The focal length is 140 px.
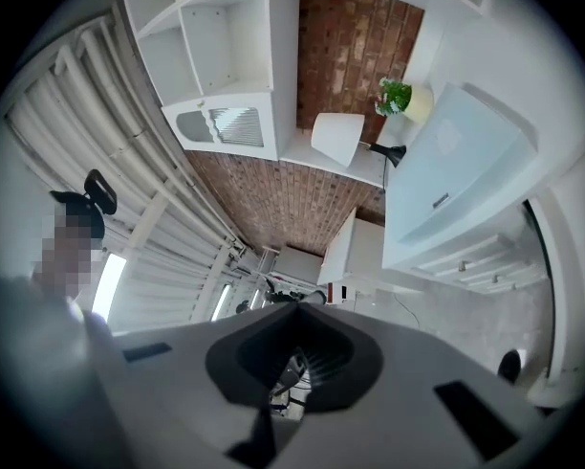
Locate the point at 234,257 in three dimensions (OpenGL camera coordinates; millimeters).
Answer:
(-1526, -619, -3657)

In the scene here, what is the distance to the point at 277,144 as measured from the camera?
21.79 inches

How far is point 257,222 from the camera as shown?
2276 millimetres

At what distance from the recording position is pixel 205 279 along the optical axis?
2.80m

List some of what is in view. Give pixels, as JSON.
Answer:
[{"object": "sheet", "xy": [460, 160]}]

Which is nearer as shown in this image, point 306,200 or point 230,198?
point 306,200

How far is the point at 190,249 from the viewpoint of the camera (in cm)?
223.5

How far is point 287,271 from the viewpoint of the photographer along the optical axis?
2.45m

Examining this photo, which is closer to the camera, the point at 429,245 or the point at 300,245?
the point at 429,245

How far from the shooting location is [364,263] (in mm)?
969

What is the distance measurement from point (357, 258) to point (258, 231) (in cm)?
197.7

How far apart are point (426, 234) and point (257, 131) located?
67.1 cm

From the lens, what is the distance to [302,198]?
1.34 m

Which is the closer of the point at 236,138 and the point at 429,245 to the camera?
the point at 429,245

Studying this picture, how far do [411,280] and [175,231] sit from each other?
9.371ft

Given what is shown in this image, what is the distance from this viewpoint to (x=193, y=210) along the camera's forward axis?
173.7 centimetres

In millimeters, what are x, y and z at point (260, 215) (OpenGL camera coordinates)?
(-451, 261, -1998)

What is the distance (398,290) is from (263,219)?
1855 mm
